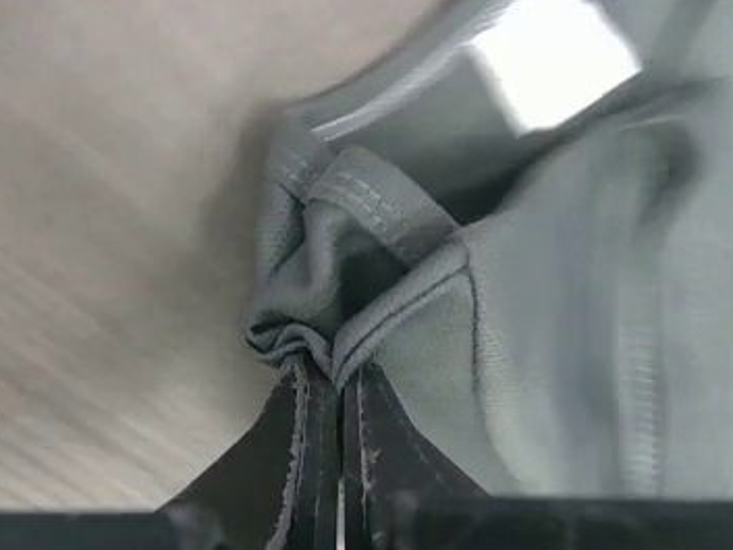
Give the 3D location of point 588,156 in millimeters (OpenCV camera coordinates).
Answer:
(56, -30, 208)

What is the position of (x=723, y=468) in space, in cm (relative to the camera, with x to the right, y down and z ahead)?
(11.0, 6.0, 25.1)

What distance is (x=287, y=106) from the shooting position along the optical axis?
0.172 metres

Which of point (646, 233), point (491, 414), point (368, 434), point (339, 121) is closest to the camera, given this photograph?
point (368, 434)

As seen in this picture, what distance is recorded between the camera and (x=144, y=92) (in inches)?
6.24

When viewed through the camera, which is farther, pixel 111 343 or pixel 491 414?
pixel 491 414

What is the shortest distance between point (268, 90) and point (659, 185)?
116mm

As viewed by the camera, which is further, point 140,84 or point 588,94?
point 588,94

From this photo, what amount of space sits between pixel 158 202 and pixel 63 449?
0.172 ft

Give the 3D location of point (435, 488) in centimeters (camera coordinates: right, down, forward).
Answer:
(0.7, 2.3, 8.9)

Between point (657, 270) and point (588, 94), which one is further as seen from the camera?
point (657, 270)

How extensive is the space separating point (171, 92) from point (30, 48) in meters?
0.027

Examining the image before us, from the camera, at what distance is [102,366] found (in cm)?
16.2

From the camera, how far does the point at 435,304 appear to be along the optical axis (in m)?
0.184

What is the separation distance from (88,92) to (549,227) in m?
0.112

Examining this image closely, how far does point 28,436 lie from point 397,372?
0.262ft

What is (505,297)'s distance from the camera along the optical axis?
0.195m

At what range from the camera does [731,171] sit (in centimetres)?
23.7

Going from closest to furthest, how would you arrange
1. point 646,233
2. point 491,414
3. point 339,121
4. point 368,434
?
point 368,434
point 339,121
point 491,414
point 646,233

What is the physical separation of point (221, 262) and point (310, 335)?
0.024 metres

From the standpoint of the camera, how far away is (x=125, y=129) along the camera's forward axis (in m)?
0.158

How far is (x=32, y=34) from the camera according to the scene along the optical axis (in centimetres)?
14.8

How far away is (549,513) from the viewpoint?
35mm
